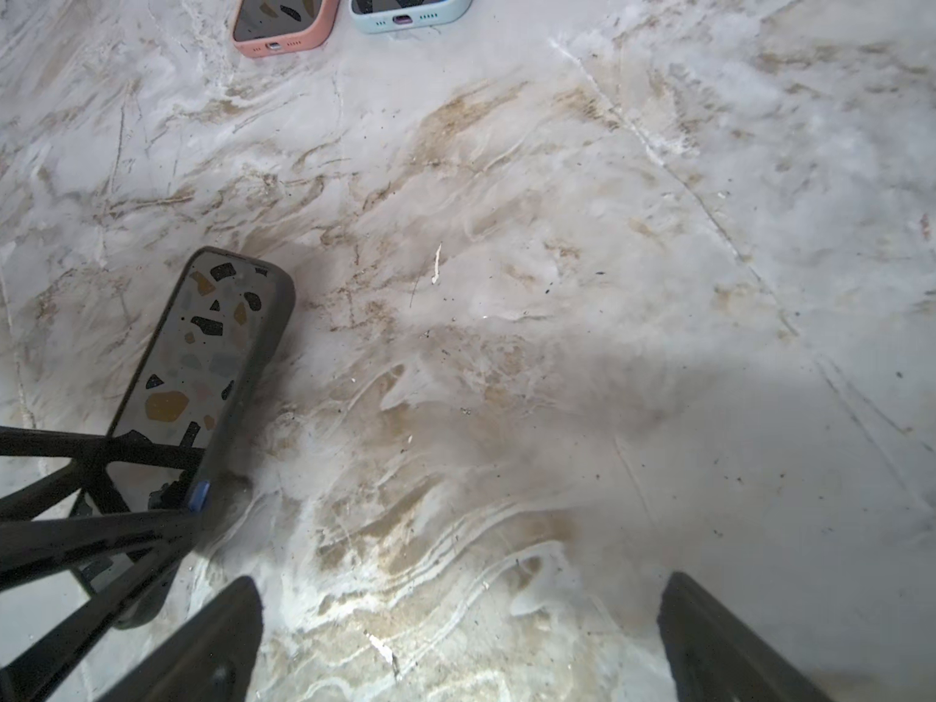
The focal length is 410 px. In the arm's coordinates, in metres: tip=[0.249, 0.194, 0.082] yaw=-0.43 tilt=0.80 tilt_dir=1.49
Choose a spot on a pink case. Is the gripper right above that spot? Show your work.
Pink case: pixel (297, 41)
Spot straight below the gripper: (517, 551)
Gap right in the image ≈ -0.121 m
Gap up in the image ≈ 0.266 m
Image right, in the arm's axes = (cos(yaw), sin(yaw)) = (cos(-0.43), sin(-0.43)) = (0.909, -0.417)
Image up, in the arm's axes = (-sin(yaw), cos(yaw)) = (0.417, 0.909)
Move = gap right * image right + gap up * image up = -0.121 * (0.909, -0.417) + 0.266 * (0.417, 0.909) = (0.001, 0.292) m
New position = tip + move = (0.249, 0.194) + (0.001, 0.292) = (0.250, 0.486) m
Length of the move = sqrt(0.001^2 + 0.292^2) = 0.292 m
Lined up (within 0.02 m)? 0.292 >= 0.02, so no
